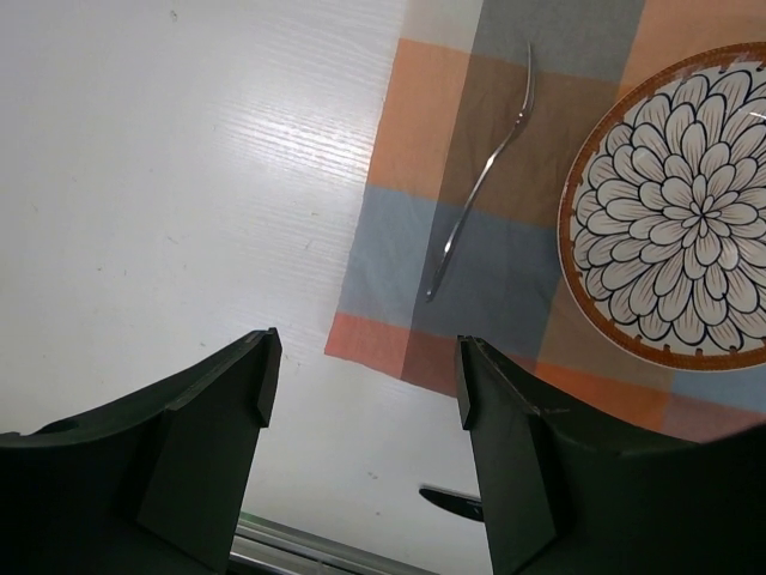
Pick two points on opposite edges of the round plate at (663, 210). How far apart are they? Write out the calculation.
Physical size ≈ 18.8 cm
Edge pixels: (661, 72), (661, 363)
Size in pixels = 363 - 72 = 291 px
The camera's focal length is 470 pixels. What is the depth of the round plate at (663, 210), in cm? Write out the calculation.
Distance from the camera = focal length * physical size / size in pixels = 470 * 18.8 / 291 = 30.4 cm
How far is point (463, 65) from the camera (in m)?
0.320
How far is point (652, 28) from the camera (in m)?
0.298
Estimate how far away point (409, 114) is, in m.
0.333
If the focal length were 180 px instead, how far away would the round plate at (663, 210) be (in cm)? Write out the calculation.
Distance from the camera = focal length * physical size / size in pixels = 180 * 18.8 / 291 = 11.6 cm
